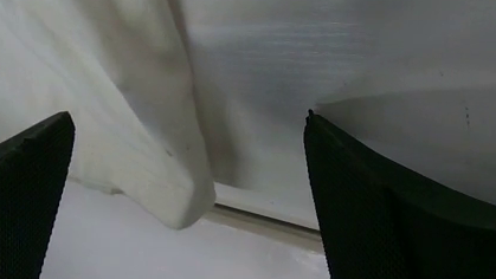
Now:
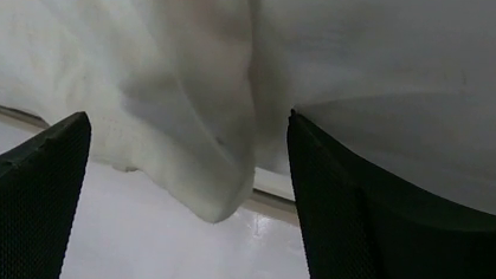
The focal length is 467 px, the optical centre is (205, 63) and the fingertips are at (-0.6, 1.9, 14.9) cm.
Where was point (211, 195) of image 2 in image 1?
[173, 205]
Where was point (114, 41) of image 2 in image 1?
[83, 76]
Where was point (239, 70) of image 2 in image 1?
[181, 95]
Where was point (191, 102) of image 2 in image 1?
[141, 122]
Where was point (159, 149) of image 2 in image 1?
[130, 168]
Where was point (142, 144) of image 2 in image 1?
[118, 165]
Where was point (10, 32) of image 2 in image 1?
[11, 79]
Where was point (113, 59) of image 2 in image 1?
[85, 92]
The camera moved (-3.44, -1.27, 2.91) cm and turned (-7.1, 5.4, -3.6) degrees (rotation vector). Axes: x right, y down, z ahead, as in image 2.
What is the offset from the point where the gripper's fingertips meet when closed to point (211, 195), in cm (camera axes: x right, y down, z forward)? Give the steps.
Same point in image 1: (173, 205)
Lens distortion: small
Without the rotation = (173, 205) rotated by (7.1, -5.4, 3.6) degrees = (123, 141)
Parallax in x = 123 - 211 = -88 px
Pixels from centre = 123 - 205 = -82 px
Depth = (focal length × move right - pixels from centre × move ahead) / parallax = (467 × (-3.44) - (-82) × 2.91) / (-88) = (-1606.48 - (-238.62)) / (-88) = -1367.86 / (-88) = 15.5 cm
Right of the camera = (x - centre x) × depth / focal length = (211 - 205) × 15.5 / 467 = 0.2 cm
Down from the camera = (y - centre y) × depth / focal length = (195 - 63) × 15.5 / 467 = 4.4 cm
From the fingertips = (right, down, depth) - fingertips = (0.2, 4.4, 15.5) - (-0.6, 1.9, 14.9) = (0.8, 2.5, 0.6) cm
Would the fingertips close on that exact spot? no
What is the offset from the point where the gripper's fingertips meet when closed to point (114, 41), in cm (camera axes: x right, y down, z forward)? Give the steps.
Same point in image 1: (83, 76)
Lens distortion: small
Without the rotation = (83, 76) rotated by (7.1, -5.4, 3.6) degrees = (35, 8)
Parallax in x = 35 - 114 = -79 px
Pixels from centre = 35 - 205 = -170 px
Depth = (focal length × move right - pixels from centre × move ahead) / parallax = (467 × (-3.44) - (-170) × 2.91) / (-79) = (-1606.48 - (-494.7)) / (-79) = -1111.78 / (-79) = 14.1 cm
Right of the camera = (x - centre x) × depth / focal length = (114 - 205) × 14.1 / 467 = -2.7 cm
Down from the camera = (y - centre y) × depth / focal length = (41 - 63) × 14.1 / 467 = -0.7 cm
From the fingertips = (right, down, depth) - fingertips = (-2.7, -0.7, 14.1) - (-0.6, 1.9, 14.9) = (-2.1, -2.6, -0.8) cm
Would the fingertips close on that exact spot? no
